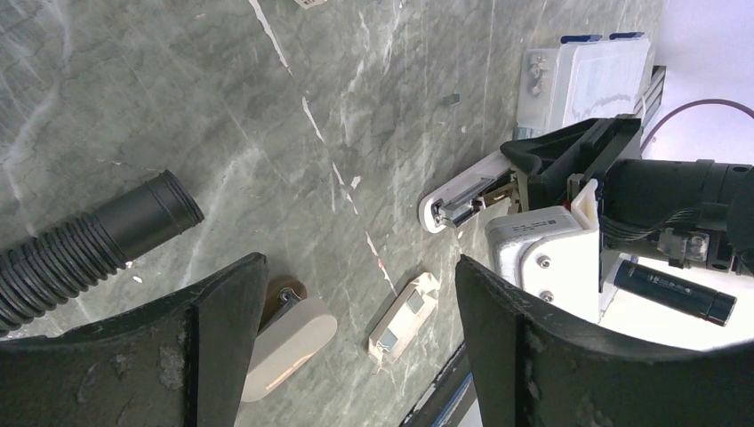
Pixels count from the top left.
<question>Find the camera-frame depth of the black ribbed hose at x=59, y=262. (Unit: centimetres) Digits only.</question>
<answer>12.4</answer>
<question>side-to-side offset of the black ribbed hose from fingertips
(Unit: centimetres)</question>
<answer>9.8 left</answer>
